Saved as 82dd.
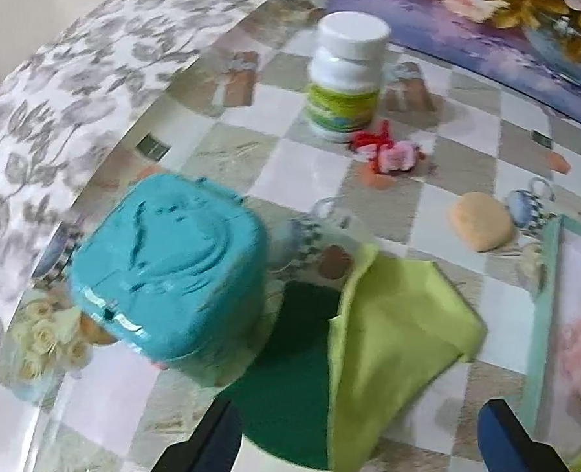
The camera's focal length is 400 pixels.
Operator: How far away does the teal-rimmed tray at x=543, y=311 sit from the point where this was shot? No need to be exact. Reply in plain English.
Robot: 225 mm or so.
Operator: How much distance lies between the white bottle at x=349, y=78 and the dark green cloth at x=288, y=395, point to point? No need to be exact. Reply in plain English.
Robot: approx 216 mm
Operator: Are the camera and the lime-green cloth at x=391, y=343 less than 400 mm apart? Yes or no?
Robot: Yes.
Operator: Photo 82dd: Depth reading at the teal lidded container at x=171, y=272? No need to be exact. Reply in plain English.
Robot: It's 161 mm away.
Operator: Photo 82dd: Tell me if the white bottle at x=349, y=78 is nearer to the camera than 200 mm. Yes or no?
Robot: No.
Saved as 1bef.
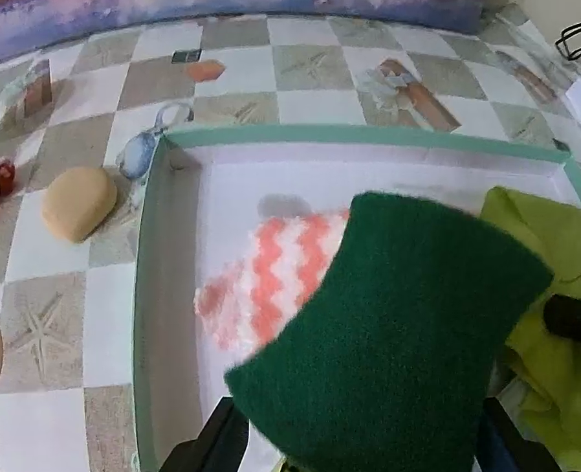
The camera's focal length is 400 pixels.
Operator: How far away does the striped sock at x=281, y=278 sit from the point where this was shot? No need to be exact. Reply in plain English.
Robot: It's 159 mm away.
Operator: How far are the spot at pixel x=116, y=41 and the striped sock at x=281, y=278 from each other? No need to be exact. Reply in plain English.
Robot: Estimated: 320 mm.
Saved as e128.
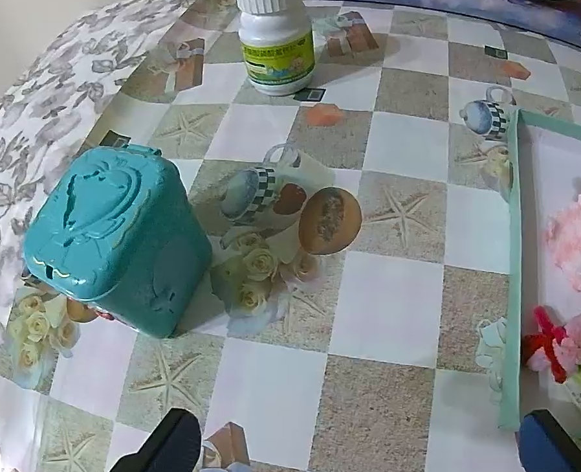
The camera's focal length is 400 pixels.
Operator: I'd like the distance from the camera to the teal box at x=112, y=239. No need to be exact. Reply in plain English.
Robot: Looks like 167 mm.
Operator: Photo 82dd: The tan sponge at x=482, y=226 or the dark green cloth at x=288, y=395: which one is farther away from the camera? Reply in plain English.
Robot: The tan sponge is deeper.
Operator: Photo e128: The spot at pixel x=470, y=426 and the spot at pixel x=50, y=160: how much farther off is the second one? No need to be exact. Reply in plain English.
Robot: The gap is 171 mm.
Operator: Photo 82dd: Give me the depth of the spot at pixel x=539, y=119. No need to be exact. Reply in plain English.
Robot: Roughly 371 mm.
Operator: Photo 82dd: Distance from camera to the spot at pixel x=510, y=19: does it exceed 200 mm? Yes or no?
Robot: Yes.
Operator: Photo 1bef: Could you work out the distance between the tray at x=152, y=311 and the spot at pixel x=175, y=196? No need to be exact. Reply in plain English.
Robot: They're about 74 mm apart.
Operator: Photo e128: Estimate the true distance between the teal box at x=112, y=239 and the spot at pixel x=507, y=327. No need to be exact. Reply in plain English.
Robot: It comes to 211 mm.
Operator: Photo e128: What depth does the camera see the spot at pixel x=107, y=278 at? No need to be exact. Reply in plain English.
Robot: Roughly 162 mm.
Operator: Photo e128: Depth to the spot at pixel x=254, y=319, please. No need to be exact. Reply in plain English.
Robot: It's about 230 mm away.
